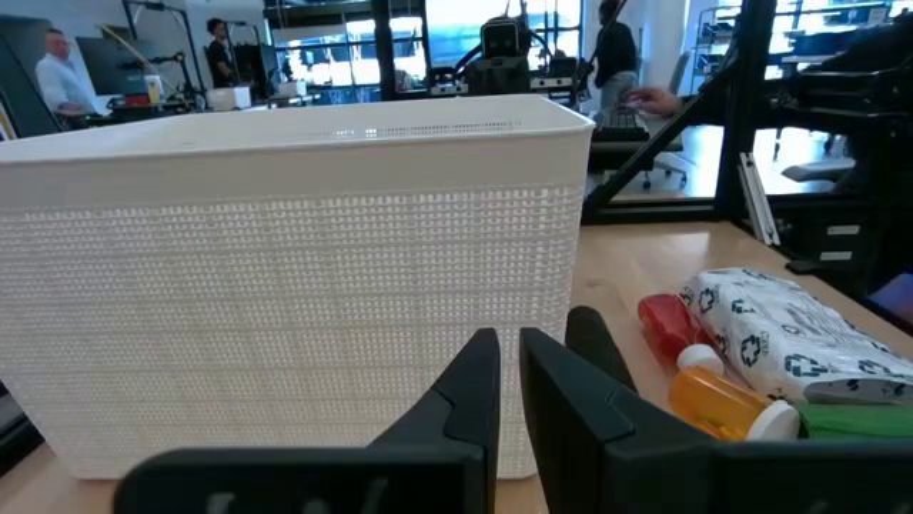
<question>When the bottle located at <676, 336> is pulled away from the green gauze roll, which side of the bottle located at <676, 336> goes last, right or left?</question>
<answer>Right</answer>
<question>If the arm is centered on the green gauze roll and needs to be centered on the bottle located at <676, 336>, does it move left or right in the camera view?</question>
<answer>Left</answer>
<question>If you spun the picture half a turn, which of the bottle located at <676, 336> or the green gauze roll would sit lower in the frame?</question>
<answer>The bottle</answer>
